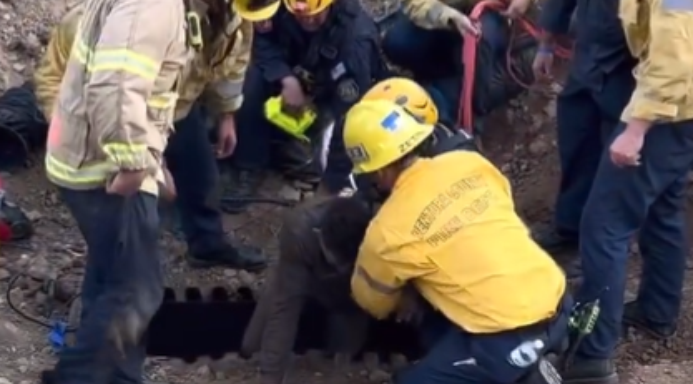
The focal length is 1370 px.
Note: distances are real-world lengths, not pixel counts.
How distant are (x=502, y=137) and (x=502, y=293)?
8.76 feet

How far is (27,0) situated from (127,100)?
3.63 metres

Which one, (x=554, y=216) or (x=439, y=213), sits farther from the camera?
(x=554, y=216)

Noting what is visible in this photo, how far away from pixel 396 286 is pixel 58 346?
58.2 inches

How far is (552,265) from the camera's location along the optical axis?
533 cm

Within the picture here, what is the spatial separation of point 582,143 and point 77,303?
2326 millimetres

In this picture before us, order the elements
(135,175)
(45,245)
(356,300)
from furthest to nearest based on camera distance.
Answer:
(45,245)
(356,300)
(135,175)

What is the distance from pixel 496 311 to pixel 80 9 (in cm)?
205

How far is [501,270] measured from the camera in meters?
5.17

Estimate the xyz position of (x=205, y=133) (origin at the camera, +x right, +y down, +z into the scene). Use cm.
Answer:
(-65, -27, 627)

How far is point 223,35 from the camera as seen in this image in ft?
18.0

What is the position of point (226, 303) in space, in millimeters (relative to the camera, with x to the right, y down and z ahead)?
(-544, 506, 6231)

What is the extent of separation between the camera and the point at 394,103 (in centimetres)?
534

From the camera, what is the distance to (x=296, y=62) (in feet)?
23.4

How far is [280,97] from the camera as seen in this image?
721 centimetres

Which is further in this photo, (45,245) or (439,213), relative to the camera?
(45,245)

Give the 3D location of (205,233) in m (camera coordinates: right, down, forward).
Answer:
(-0.68, 0.20, 6.62)

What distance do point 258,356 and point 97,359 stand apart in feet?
2.90

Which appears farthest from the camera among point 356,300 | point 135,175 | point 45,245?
point 45,245

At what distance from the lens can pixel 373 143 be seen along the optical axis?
17.2ft

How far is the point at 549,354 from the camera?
5.50 m

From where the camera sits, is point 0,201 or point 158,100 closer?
point 158,100

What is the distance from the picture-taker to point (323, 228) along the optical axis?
5.47 m
